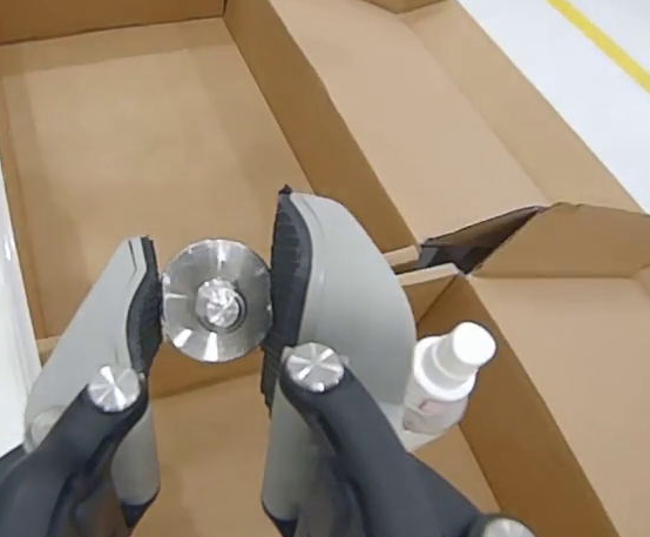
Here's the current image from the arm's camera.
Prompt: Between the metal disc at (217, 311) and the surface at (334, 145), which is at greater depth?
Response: The surface at (334, 145)

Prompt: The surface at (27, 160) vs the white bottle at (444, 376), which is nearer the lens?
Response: The white bottle at (444, 376)

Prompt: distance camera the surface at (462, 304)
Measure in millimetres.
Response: 328 mm

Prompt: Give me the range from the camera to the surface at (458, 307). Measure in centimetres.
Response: 33.2 cm

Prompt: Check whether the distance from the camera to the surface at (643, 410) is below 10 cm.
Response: Nope

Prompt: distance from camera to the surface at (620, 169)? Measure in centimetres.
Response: 147.8 cm

